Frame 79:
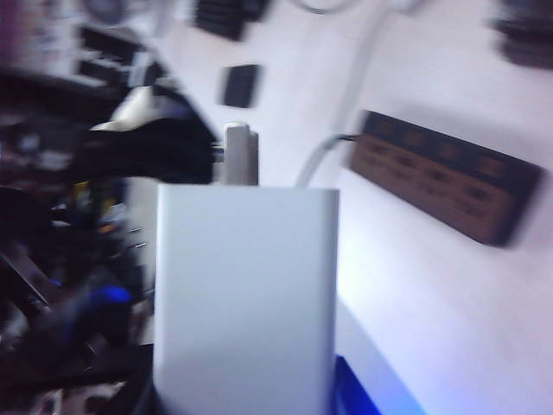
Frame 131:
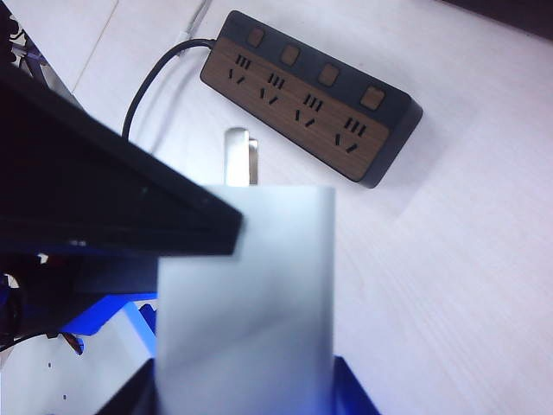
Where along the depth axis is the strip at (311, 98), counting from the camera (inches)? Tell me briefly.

Close to 12.1 inches.

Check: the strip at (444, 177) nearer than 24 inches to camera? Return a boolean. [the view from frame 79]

True

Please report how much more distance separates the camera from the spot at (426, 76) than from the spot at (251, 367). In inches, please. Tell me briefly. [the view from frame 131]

The spot at (426, 76) is 8.0 inches farther back.

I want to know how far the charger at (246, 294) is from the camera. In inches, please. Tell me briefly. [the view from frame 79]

I'd say 3.7 inches.

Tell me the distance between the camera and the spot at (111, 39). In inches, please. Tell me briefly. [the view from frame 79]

Around 171.6 inches.

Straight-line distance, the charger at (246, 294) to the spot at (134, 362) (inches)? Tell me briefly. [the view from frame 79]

Best guess: 19.8 inches.

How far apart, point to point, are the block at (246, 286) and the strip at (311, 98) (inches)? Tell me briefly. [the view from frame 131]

Around 9.4 inches.

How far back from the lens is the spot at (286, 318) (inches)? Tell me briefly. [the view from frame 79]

Maybe 3.8 inches.

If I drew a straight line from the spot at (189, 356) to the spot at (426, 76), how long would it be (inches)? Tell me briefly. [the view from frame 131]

Straight line: 10.8 inches.

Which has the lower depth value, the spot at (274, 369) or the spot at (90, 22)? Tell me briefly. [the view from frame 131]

The spot at (274, 369).

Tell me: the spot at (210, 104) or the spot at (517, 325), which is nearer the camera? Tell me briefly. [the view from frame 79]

The spot at (517, 325) sits closer.

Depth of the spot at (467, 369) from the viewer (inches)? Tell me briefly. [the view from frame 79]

13.4 inches.

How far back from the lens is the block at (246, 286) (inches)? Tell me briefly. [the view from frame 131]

Approximately 3.7 inches.

